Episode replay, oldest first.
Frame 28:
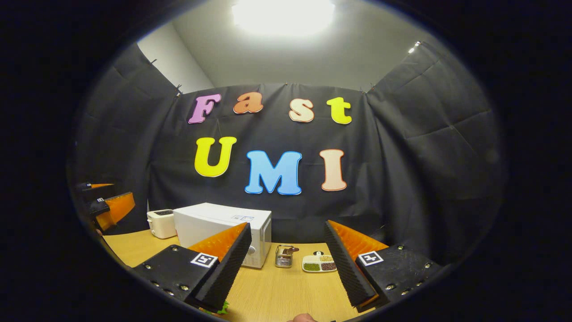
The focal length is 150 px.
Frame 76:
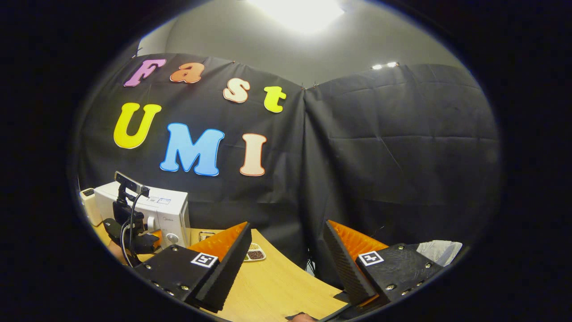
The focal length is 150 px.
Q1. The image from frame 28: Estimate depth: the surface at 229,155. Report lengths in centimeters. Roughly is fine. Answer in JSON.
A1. {"answer_cm": 88}

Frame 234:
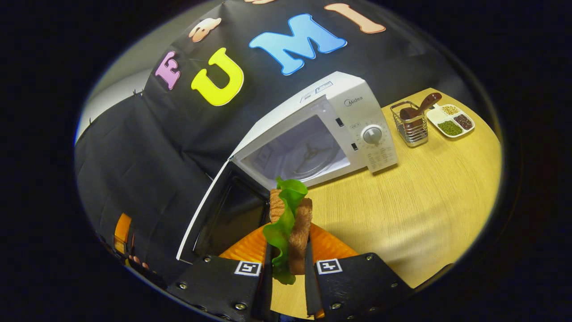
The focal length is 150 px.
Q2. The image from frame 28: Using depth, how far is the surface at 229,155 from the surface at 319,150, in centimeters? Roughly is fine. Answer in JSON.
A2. {"answer_cm": 59}

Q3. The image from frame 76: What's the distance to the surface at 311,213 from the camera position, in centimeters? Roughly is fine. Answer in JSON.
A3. {"answer_cm": 87}

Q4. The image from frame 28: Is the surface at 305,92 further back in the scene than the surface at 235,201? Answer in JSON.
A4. {"answer": true}

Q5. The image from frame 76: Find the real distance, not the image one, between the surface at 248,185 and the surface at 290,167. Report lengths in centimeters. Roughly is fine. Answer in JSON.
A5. {"answer_cm": 32}

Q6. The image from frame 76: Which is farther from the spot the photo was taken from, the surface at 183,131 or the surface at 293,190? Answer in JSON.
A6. {"answer": "surface at 293,190"}

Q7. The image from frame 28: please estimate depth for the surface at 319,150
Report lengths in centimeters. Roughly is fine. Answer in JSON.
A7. {"answer_cm": 91}

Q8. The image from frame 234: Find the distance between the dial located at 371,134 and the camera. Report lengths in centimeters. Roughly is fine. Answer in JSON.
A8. {"answer_cm": 24}

